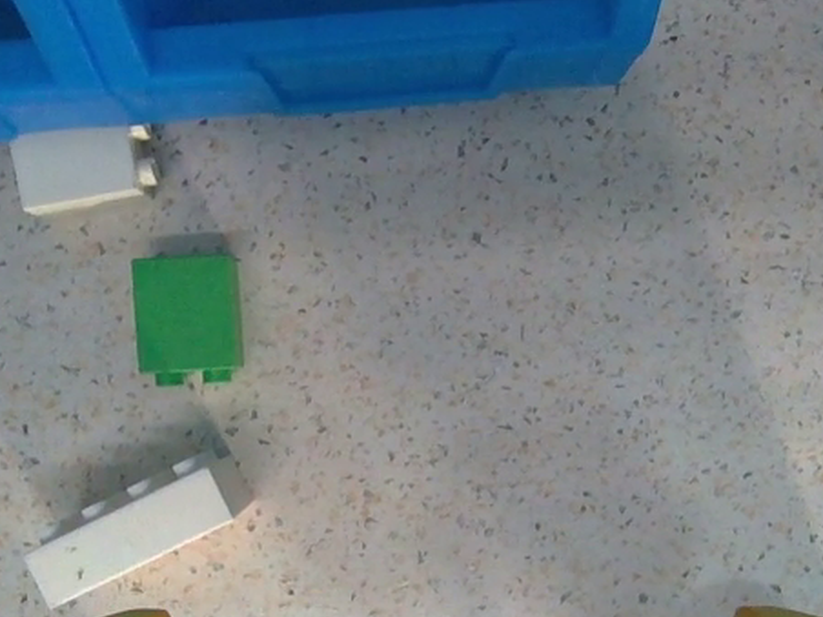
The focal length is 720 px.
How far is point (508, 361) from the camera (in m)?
0.256
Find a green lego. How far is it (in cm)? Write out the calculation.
Position in the image: (186, 297)
Opposite edges: (184, 257), (190, 372)
Size in pixels = sqrt((190 - 184)^2 + (372 - 257)^2) = 115 px
True size ≈ 3.8 cm
Depth = focal length * true size / size in pixels = 720 * 3.8 / 115 = 23.8 cm
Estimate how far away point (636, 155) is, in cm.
25.7
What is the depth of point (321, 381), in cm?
25.3
